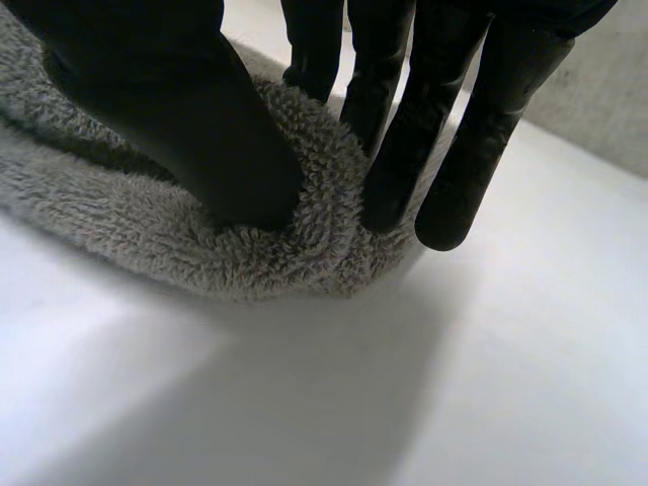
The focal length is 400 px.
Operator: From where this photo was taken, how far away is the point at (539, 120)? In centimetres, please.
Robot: The point at (539, 120) sits about 60.2 cm away.
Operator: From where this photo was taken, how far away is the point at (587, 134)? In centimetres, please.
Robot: The point at (587, 134) sits about 57.0 cm away.
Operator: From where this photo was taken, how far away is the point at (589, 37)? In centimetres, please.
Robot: The point at (589, 37) sits about 53.5 cm away.
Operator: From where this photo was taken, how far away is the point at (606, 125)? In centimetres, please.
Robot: The point at (606, 125) sits about 55.4 cm away.
